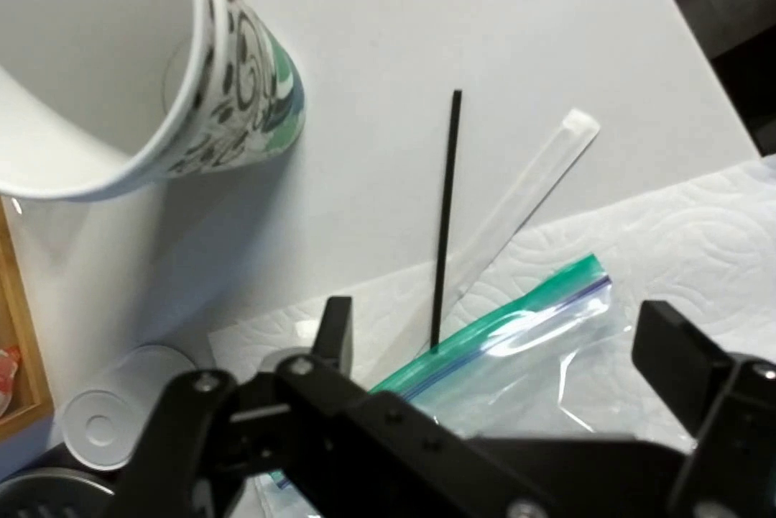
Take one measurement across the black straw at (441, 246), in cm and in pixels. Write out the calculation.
True size ≈ 12.0 cm
Edges: (432, 351), (457, 89)
Size in the image = sqrt((457 - 432)^2 + (351 - 89)^2) = 263 px
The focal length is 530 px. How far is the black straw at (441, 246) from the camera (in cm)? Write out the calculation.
Depth = focal length * true size / size in the image = 530 * 12.0 / 263 = 24.2 cm
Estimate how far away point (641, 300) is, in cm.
23.2
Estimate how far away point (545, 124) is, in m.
0.23
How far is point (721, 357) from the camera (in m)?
0.13
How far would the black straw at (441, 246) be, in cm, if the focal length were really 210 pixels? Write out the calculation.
Depth = focal length * true size / size in the image = 210 * 12.0 / 263 = 9.6 cm
